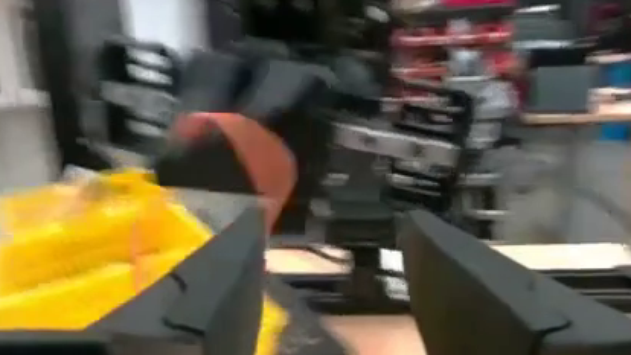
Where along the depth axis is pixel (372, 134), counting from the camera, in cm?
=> 21.9 centimetres
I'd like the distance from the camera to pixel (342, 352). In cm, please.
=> 32.3 centimetres
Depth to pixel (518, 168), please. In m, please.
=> 3.342 metres
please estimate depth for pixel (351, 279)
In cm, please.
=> 63.4 centimetres
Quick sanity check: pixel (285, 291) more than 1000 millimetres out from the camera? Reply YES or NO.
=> NO
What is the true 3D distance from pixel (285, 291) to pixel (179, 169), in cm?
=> 26.9 centimetres
